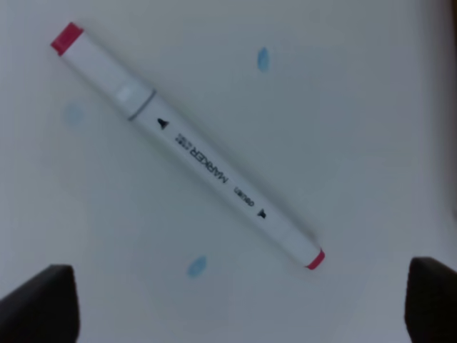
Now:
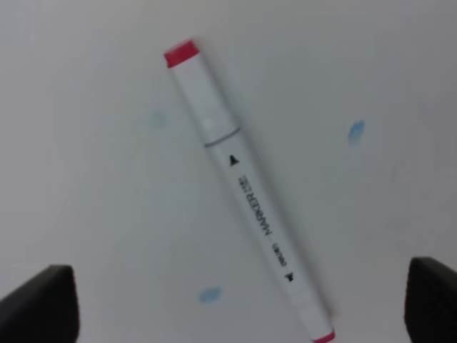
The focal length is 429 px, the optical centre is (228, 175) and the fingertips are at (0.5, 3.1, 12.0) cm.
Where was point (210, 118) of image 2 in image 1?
[122, 90]
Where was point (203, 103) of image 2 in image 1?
[109, 78]
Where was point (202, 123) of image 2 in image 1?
[117, 97]
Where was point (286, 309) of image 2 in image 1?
[272, 247]
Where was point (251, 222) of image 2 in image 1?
[204, 175]
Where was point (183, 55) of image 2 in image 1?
[69, 38]
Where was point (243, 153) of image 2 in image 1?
[168, 113]
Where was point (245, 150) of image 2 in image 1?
[170, 110]
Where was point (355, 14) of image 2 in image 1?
out of view
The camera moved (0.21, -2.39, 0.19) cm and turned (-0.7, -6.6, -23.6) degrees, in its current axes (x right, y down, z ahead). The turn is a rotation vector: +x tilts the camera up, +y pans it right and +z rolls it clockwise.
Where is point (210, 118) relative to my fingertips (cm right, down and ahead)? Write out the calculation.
In image 1: (122, 90)
Lens distortion: small
Corrected for the turn = (122, 90) rotated by (0.7, 6.6, 23.6) degrees = (215, 61)
Parallax in y = 61 - 118 = -57 px
Pixels from centre = 61 - 175 = -114 px
Depth = (focal length * move down - pixels from centre * move ahead) / parallax = (429 * (-2.39) - (-114) * 0.19) / (-57) = (-1025.31 - (-21.66)) / (-57) = -1003.65 / (-57) = 17.6 cm
Right of the camera = (x - centre x) * depth / focal length = (210 - 228) * 17.6 / 429 = -0.7 cm
Down from the camera = (y - centre y) * depth / focal length = (118 - 175) * 17.6 / 429 = -2.3 cm
From the fingertips = (right, down, depth) - fingertips = (-0.7, -2.3, 17.6) - (0.5, 3.1, 12.0) = (-1.2, -5.4, 5.6) cm
Would closing now pinch that exact spot? no
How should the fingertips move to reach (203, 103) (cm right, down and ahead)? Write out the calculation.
In image 1: (109, 78)
Lens distortion: small
Corrected for the turn = (109, 78) rotated by (0.7, 6.6, 23.6) degrees = (208, 45)
Parallax in y = 45 - 103 = -58 px
Pixels from centre = 45 - 175 = -130 px
Depth = (focal length * move down - pixels from centre * move ahead) / parallax = (429 * (-2.39) - (-130) * 0.19) / (-58) = (-1025.31 - (-24.7)) / (-58) = -1000.61 / (-58) = 17.3 cm
Right of the camera = (x - centre x) * depth / focal length = (203 - 228) * 17.3 / 429 = -1.0 cm
Down from the camera = (y - centre y) * depth / focal length = (103 - 175) * 17.3 / 429 = -2.9 cm
From the fingertips = (right, down, depth) - fingertips = (-1.0, -2.9, 17.3) - (0.5, 3.1, 12.0) = (-1.5, -6.0, 5.3) cm
Would closing now pinch that exact spot? no
